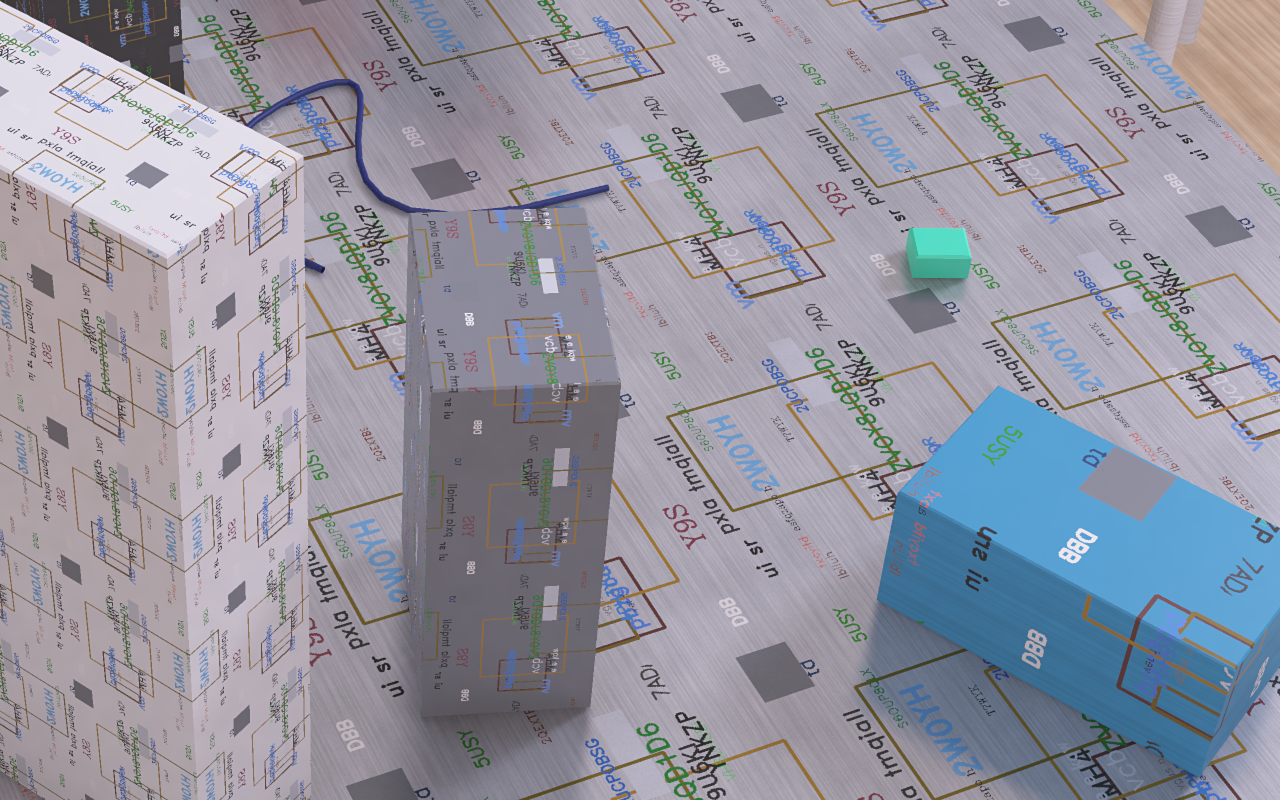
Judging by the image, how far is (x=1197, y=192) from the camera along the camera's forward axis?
1248 mm

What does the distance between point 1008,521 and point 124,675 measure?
328 millimetres

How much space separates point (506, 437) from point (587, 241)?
0.269ft

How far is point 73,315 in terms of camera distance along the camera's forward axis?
2.528 feet

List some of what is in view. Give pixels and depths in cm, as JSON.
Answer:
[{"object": "block", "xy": [938, 253], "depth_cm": 118.2}]

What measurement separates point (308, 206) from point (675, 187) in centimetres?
16.3

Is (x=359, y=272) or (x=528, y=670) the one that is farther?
(x=359, y=272)

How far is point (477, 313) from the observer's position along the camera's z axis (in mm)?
907

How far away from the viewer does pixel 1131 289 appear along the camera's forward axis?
1.194m

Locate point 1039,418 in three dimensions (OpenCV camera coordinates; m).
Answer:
(0.152, 0.007, 1.042)

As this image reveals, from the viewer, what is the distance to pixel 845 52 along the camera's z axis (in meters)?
1.306

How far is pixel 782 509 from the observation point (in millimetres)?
1081

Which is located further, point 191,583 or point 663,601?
point 663,601

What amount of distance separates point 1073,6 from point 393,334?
1.357 feet

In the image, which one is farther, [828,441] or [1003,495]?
[828,441]

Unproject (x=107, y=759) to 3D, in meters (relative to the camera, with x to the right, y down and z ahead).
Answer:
(-0.176, 0.119, 0.907)

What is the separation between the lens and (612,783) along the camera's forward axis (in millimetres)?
975

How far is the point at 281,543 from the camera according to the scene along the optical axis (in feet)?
2.811
